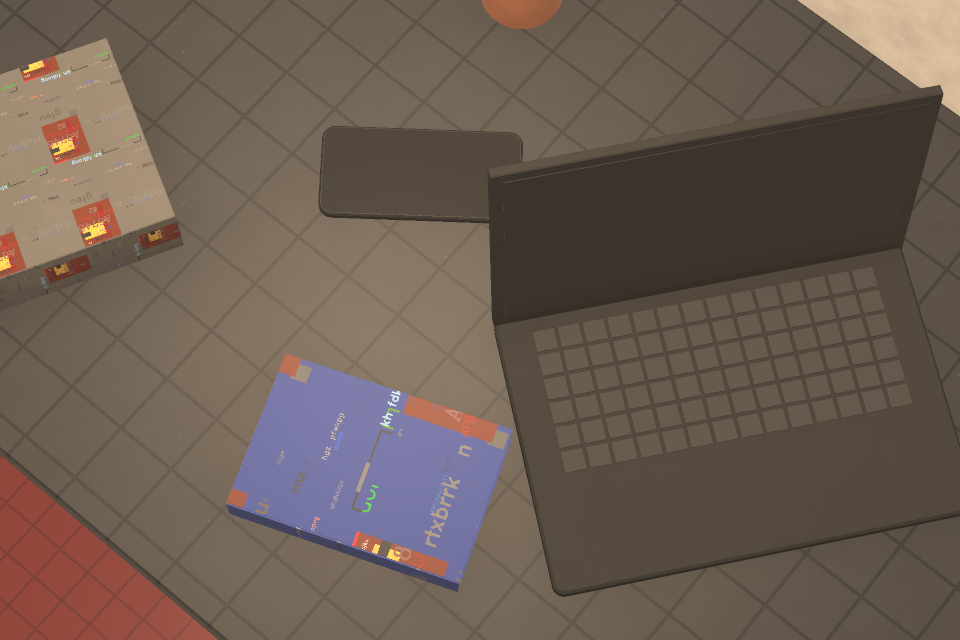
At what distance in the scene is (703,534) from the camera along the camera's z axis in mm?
1556

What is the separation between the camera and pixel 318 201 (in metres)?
1.645

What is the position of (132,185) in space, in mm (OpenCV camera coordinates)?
(-257, -99, 1592)

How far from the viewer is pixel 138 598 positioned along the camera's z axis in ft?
8.115

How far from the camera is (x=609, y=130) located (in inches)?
66.08

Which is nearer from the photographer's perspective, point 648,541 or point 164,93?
point 648,541

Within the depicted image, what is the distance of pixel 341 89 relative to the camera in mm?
1686

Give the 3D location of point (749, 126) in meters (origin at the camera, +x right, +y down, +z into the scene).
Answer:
(0.183, -0.131, 1.460)

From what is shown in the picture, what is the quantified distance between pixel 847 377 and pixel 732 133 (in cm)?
24.2

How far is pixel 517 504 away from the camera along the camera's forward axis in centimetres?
157.4

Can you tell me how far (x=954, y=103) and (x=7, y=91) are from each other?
104.0 cm

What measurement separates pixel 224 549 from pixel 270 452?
0.256ft

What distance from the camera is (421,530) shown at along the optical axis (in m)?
1.537

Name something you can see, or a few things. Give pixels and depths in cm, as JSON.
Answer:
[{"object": "phone", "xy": [411, 172], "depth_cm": 165.4}]

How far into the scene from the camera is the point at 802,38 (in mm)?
1710

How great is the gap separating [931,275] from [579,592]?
369 mm

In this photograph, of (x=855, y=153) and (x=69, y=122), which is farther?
(x=69, y=122)

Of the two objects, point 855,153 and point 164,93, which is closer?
point 855,153
